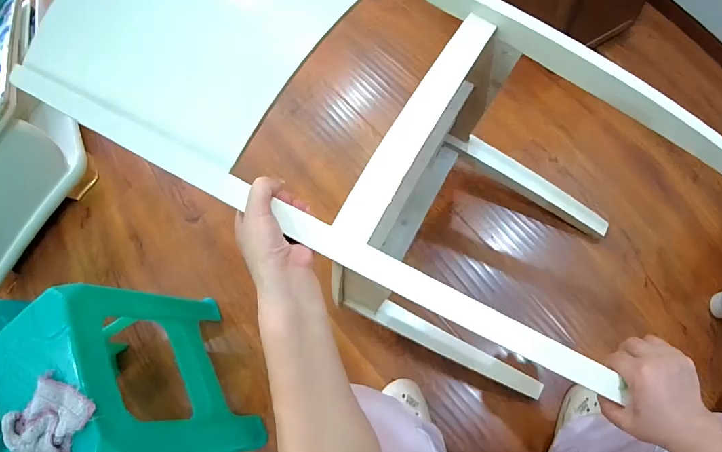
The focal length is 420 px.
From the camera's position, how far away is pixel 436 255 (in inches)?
33.84

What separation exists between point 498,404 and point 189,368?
596 mm

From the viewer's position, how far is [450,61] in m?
0.451

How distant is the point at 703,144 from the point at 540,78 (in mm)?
586

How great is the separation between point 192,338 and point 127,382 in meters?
0.341

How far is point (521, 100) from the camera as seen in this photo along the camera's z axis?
3.053 feet

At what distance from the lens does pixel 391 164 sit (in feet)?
1.371

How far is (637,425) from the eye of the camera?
28.9 centimetres

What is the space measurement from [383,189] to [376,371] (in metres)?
0.487

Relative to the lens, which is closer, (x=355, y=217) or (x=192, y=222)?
(x=355, y=217)

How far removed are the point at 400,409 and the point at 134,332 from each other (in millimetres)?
811

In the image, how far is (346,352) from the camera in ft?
2.680

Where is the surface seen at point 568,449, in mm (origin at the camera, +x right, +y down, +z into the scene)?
(363, 395, 599)

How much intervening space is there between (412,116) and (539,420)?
0.639 m

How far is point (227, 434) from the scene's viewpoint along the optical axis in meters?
0.690

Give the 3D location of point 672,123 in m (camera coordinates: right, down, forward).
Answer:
(0.396, -0.150, 0.423)

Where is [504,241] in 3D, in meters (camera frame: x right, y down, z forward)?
(0.303, 0.029, 0.850)

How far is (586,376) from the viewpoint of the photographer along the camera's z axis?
326 mm

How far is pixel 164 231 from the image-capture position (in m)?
0.982
